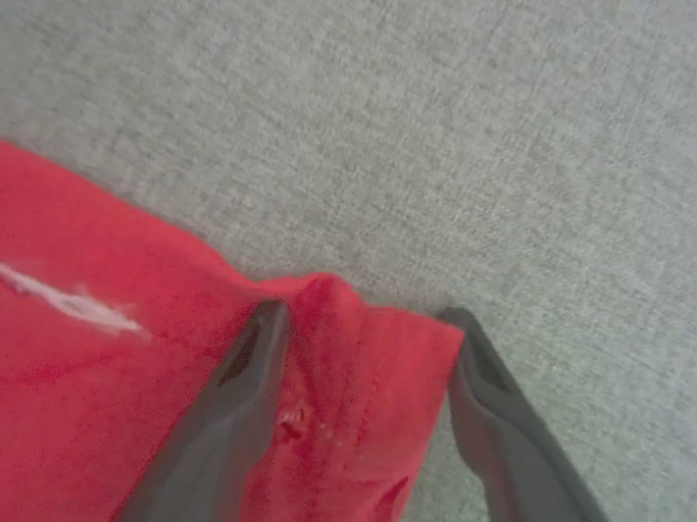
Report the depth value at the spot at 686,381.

4.2 inches

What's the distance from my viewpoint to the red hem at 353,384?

3.5 inches

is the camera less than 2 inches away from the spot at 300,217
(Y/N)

N

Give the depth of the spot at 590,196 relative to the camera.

4.2 inches

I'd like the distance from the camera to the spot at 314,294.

3.7 inches

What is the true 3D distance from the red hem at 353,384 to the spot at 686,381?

2.9 inches

